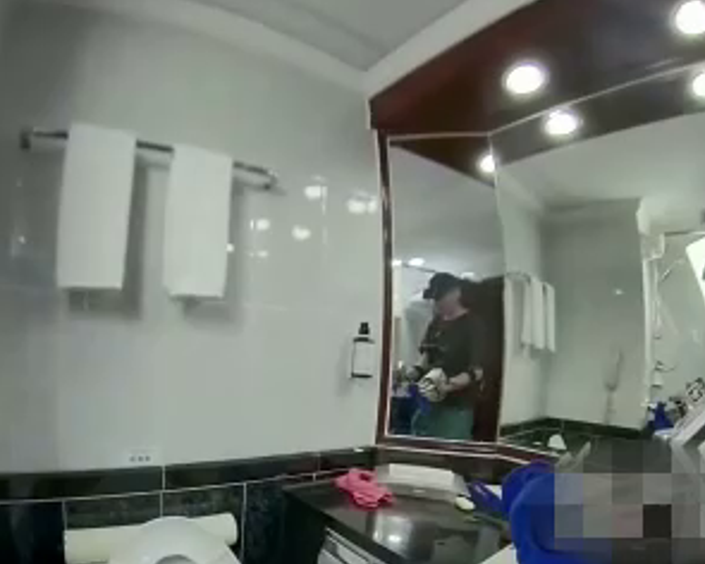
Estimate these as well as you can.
From the viewpoint of this photo, the spot at pixel (75, 402) is 563 millimeters away.
The depth of the spot at pixel (421, 290) is 1259 millimeters.
The spot at pixel (469, 338) is at a depth of 1223 millimeters.
The distance of the spot at pixel (469, 338) from the spot at pixel (240, 307) is about 750 millimeters.
Measured from the camera, the spot at pixel (77, 462) is 536 millimeters away.
Going straight from the spot at pixel (268, 517) to the spot at pixel (295, 479) covers 132 millimeters.
